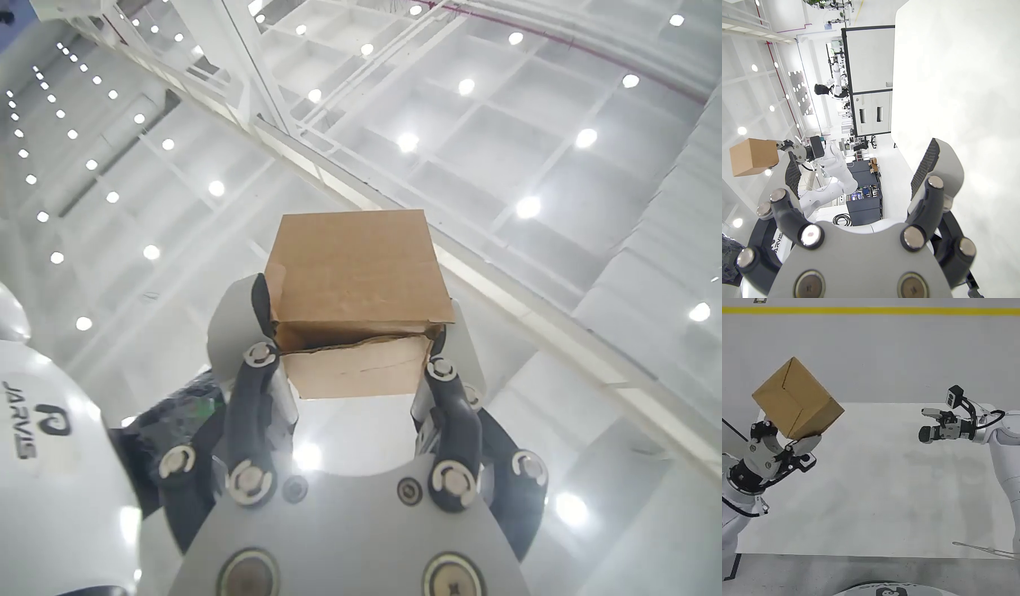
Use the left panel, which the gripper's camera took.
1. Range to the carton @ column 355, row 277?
0.12 m
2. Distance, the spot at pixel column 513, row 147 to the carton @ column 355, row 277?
6.71 m
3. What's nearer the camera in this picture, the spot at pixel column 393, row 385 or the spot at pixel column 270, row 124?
the spot at pixel column 393, row 385
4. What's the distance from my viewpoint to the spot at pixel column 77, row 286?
5.98 m
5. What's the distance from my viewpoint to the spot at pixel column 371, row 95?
5.78 m
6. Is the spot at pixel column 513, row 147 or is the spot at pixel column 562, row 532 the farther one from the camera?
the spot at pixel column 513, row 147
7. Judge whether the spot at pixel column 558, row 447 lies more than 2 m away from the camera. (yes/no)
yes
